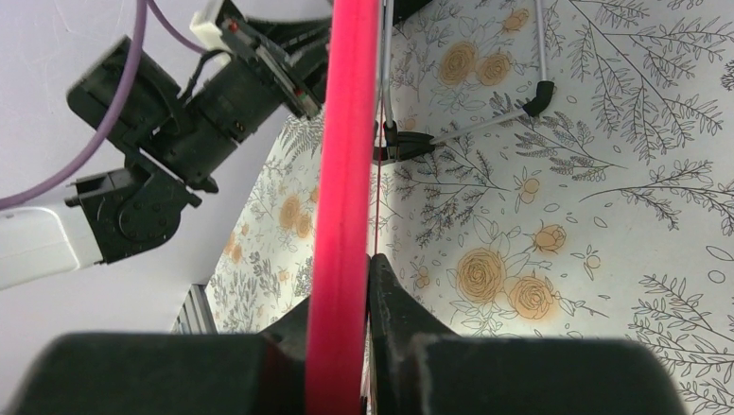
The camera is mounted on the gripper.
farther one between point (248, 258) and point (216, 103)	point (248, 258)
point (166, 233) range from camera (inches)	13.1
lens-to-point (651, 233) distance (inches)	8.7
